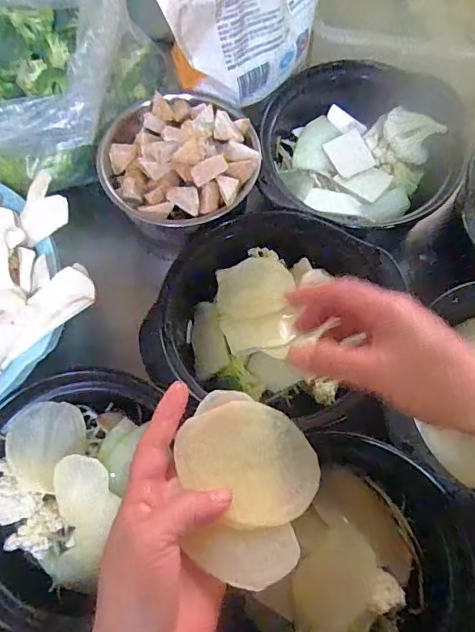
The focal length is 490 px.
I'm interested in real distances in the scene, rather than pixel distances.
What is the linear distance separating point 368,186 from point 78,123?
0.267 m

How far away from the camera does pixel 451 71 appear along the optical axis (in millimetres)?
482

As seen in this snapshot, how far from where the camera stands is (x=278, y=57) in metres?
0.431

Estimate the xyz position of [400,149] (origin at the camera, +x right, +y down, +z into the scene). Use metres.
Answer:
(0.154, -0.158, 0.465)

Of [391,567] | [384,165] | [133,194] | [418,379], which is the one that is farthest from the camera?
[384,165]

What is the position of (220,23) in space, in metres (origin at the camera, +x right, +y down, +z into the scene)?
(-0.013, -0.230, 0.387)

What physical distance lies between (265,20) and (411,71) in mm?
173

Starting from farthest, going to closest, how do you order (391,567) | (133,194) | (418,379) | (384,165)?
(384,165) → (133,194) → (391,567) → (418,379)

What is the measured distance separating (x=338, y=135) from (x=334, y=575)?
39.3 cm

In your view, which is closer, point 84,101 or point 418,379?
point 418,379

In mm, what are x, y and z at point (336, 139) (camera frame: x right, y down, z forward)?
(96, -172, 479)

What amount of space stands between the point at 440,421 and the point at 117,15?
401 mm

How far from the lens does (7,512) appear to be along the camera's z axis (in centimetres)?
34.9

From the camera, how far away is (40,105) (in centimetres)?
39.3

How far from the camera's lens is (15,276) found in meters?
0.379

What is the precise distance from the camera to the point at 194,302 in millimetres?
438

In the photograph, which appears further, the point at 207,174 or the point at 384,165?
the point at 384,165

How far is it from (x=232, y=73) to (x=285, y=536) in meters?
0.358

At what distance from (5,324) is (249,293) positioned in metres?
0.189

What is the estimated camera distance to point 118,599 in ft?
0.774

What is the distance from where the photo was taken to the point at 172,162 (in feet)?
1.325

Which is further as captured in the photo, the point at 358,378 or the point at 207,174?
the point at 207,174

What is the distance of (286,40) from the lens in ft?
1.402
